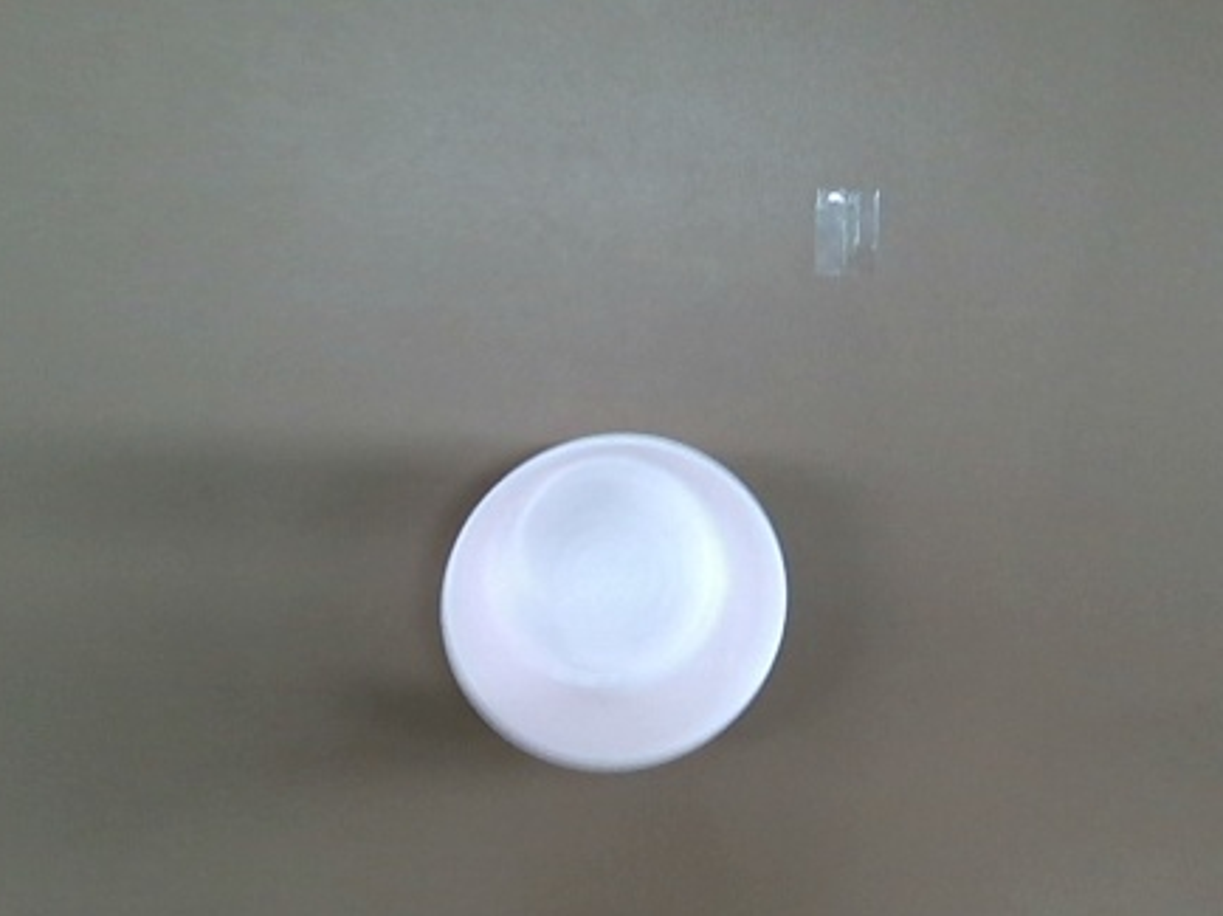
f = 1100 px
the white bowl aperture needed: 12 centimetres
viewer distance to the white bowl: 41 centimetres
